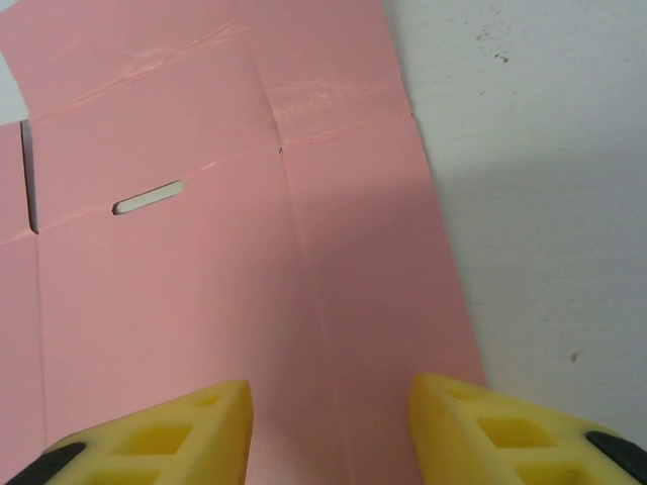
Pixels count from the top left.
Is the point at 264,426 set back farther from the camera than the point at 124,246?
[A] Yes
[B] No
[B] No
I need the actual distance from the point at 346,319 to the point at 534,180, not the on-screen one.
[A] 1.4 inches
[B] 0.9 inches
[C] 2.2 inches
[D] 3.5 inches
[C] 2.2 inches
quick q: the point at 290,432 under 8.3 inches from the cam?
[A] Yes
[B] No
[A] Yes
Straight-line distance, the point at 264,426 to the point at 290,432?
0.3 inches
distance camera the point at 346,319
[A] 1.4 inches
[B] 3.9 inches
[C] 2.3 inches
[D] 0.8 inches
[B] 3.9 inches
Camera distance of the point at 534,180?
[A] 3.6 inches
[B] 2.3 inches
[A] 3.6 inches
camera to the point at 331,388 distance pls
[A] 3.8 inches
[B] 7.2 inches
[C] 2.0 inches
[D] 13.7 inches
[A] 3.8 inches
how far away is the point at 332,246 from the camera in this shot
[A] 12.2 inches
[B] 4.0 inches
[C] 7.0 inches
[B] 4.0 inches
